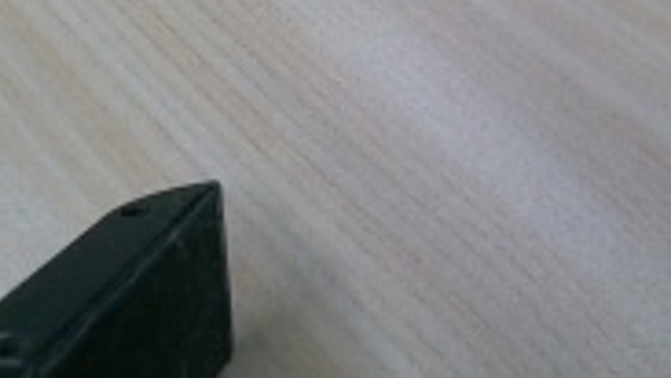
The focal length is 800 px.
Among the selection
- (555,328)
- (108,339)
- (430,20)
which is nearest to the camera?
(108,339)

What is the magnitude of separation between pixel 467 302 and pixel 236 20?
0.059 m

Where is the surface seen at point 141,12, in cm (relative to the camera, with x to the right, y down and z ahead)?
(-3.0, -2.8, 13.4)

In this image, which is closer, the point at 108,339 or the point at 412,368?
the point at 108,339

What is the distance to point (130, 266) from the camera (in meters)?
0.072

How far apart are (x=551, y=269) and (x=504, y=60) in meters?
0.035

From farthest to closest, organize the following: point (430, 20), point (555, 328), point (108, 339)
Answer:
point (430, 20)
point (555, 328)
point (108, 339)

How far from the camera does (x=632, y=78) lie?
0.114m

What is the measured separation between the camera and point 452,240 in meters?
0.107

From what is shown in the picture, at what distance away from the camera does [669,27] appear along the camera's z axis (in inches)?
4.63

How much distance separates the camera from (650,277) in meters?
0.100

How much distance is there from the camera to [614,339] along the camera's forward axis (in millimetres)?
98

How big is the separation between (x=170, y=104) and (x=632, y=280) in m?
0.072

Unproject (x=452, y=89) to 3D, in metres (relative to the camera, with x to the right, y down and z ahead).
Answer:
(0.018, -0.015, 0.118)

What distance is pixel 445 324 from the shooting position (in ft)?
0.336

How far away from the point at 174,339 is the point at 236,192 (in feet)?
0.134

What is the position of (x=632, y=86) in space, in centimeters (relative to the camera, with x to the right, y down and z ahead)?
(4.4, -1.5, 11.4)

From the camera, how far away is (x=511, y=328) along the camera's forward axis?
0.101m

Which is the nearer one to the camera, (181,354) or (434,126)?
(181,354)

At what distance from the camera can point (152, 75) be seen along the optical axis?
0.420 ft

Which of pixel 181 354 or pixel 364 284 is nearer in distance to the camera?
pixel 181 354
